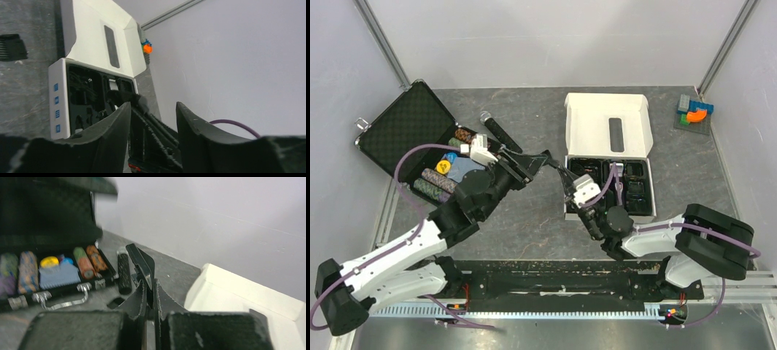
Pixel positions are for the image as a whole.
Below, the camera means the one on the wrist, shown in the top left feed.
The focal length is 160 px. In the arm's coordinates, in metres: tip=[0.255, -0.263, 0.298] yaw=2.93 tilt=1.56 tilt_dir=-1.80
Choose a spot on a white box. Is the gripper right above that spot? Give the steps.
White box: at (54, 101)
Where the gripper would land: (8, 152)
Gap right in the image ≈ 0.021 m
Gap up in the image ≈ 0.104 m
Image right, in the arm's axes = (cos(yaw), sin(yaw)) = (cos(2.93), sin(2.93)) = (-0.978, 0.210)
Image up, in the arm's axes = (-sin(yaw), cos(yaw)) = (-0.210, -0.978)
Move = gap right · image right + gap up · image up = 0.021 · (-0.978, 0.210) + 0.104 · (-0.210, -0.978) = (-0.042, -0.097) m
Goal = tip + move = (0.255, -0.263) + (-0.042, -0.097) = (0.213, -0.360) m
Length of the move = √((-0.042)² + (-0.097)²) = 0.106 m
Lined up (within 0.02 m)? 0.106 ≥ 0.02, so no
